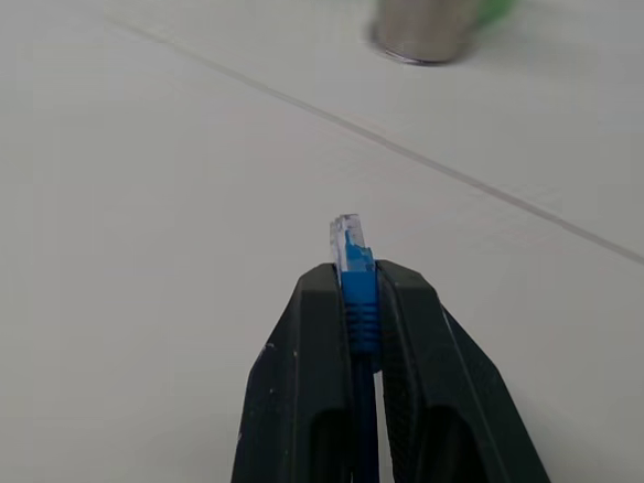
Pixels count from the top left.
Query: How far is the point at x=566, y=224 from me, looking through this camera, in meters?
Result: The point at x=566, y=224 is at a depth of 0.210 m.
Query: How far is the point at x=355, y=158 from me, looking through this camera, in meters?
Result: The point at x=355, y=158 is at a depth of 0.226 m.
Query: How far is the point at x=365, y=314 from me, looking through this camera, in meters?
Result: The point at x=365, y=314 is at a depth of 0.083 m.
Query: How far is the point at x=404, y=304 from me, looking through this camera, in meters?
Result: The point at x=404, y=304 is at a depth of 0.074 m.
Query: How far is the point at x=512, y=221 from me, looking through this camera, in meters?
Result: The point at x=512, y=221 is at a depth of 0.208 m.
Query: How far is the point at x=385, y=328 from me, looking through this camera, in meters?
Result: The point at x=385, y=328 is at a depth of 0.078 m.
